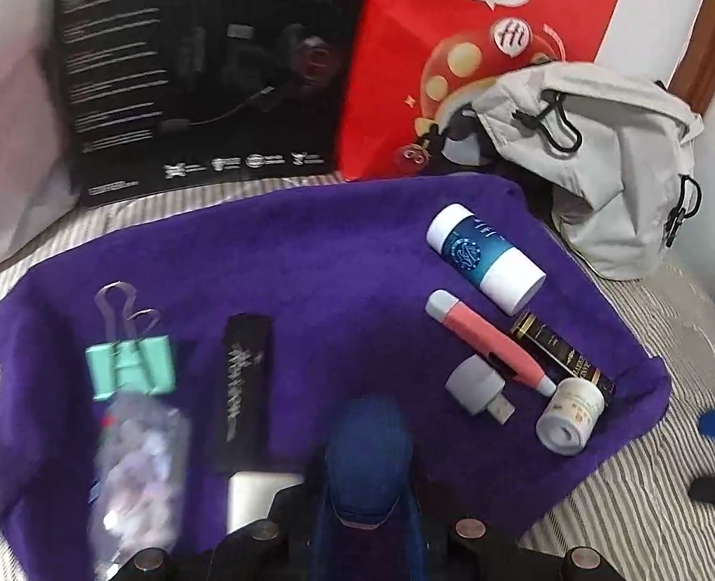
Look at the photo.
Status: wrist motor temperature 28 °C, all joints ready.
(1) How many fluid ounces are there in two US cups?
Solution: Two US cups hold 16 US fluid ounces.
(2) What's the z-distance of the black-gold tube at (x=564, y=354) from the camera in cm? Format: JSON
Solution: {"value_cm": 20.5}
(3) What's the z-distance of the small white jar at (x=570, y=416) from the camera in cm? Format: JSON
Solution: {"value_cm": 15.6}
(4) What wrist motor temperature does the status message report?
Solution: 28 °C
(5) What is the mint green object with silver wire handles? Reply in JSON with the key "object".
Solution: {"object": "binder clip"}
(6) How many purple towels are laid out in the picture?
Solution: Just one
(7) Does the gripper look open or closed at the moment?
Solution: It looks closed
